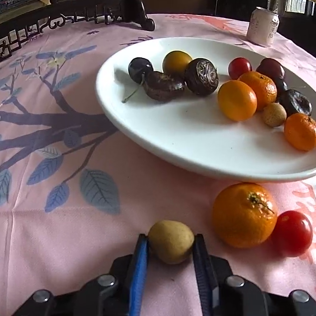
Say the depth of the white plate @ <205, 151>. Answer in a sentence. -> It's roughly 17.0 centimeters from the lens.
I'm trying to tell which is farther from the camera, the pink counter @ <27, 228> or the can @ <263, 26>. Answer in a sentence. -> The can is farther.
Before the grasp: does the small tan round fruit @ <170, 242> fit within a 1 centimeter grip aperture? -> No
Distance of the small tan round fruit @ <170, 242> from the lens? Answer in a sentence. -> It's 11.2 centimeters away.
